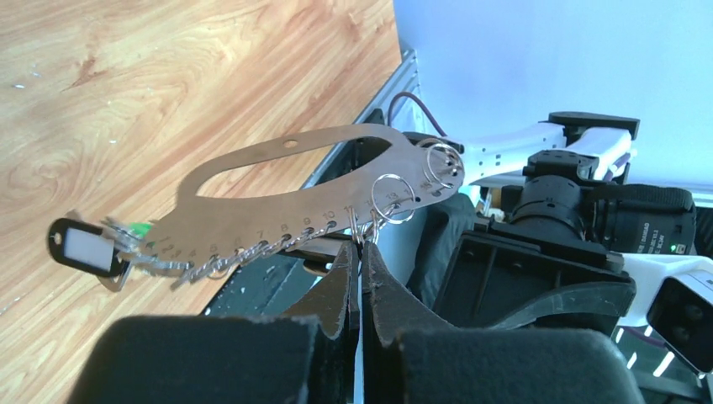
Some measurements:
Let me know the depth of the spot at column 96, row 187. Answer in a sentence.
The estimated depth of the spot at column 96, row 187 from the camera is 24 cm.
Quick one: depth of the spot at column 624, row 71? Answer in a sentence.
Measured from the camera, the spot at column 624, row 71 is 60 cm away.
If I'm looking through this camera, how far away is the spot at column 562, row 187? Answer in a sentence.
The spot at column 562, row 187 lies at roughly 31 cm from the camera.
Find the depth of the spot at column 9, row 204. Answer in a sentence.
In camera coordinates, the spot at column 9, row 204 has a depth of 20 cm.
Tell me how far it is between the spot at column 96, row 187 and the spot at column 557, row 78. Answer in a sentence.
A string stretched from the spot at column 96, row 187 to the spot at column 557, row 78 would measure 70 cm.
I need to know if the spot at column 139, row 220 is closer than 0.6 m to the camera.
yes
